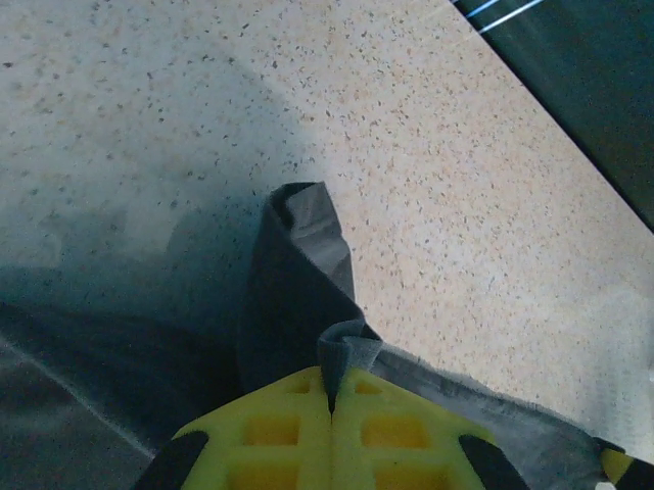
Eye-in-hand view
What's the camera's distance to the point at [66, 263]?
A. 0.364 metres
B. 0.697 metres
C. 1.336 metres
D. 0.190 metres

D.

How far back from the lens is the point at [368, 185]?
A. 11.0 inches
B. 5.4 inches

A.

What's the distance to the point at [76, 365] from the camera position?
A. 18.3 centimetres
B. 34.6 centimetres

A.

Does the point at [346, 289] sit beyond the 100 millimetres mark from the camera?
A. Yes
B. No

A.

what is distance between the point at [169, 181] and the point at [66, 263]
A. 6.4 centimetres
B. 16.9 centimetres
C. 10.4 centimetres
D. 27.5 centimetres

A.

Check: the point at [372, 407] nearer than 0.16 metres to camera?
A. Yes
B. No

A.

